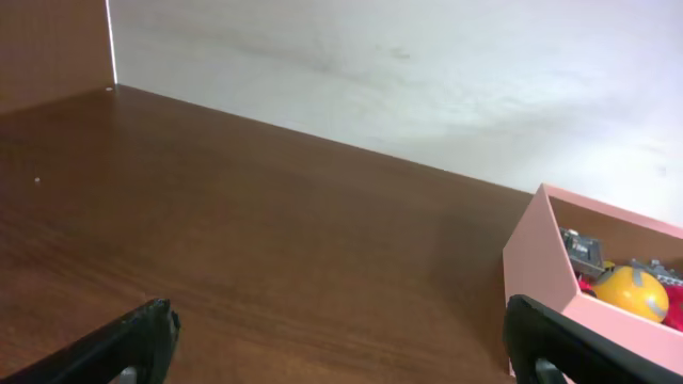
Along where the gripper points, the separation between its tips and the yellow ball near (626, 287) is 166 mm.
With the gripper as reference, the yellow ball near (626, 287) sits to the right.
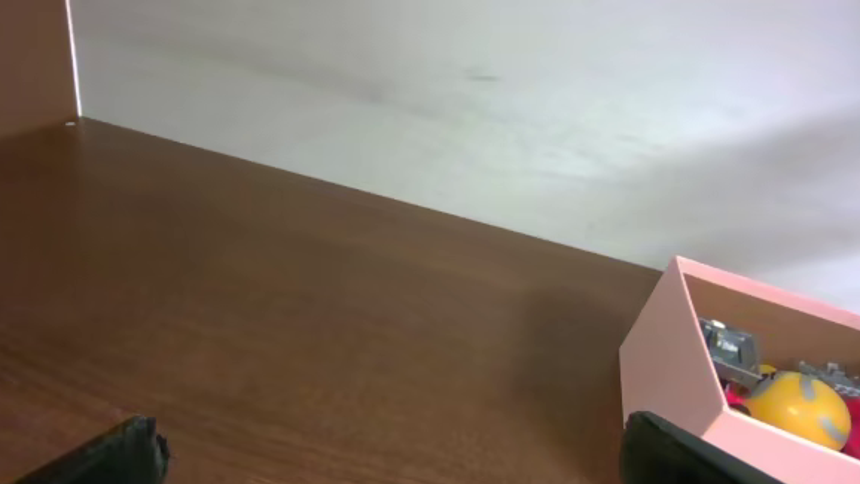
Along where the gripper points, the separation between its tips and the yellow ball near (792, 401) is 166 mm.
With the gripper as reference, the yellow ball near (792, 401) sits to the right.
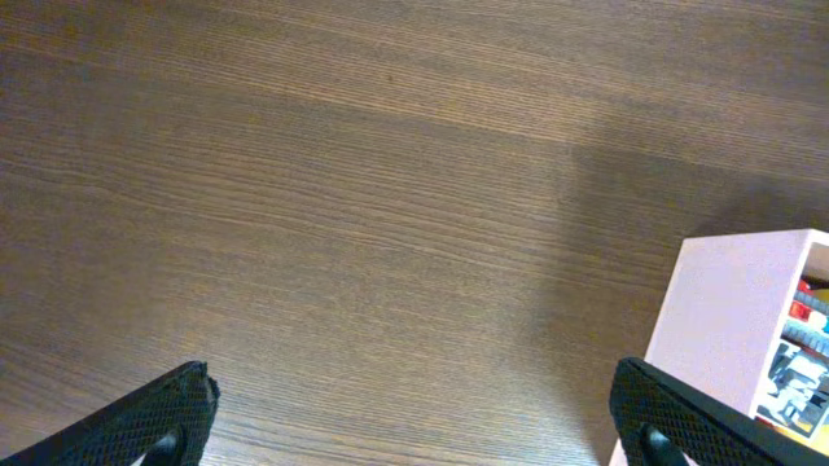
Along where the gripper points, the separation between its tips and the white-walled box near (738, 271) is 144 mm.
With the gripper as reference, the white-walled box near (738, 271) sits to the right.
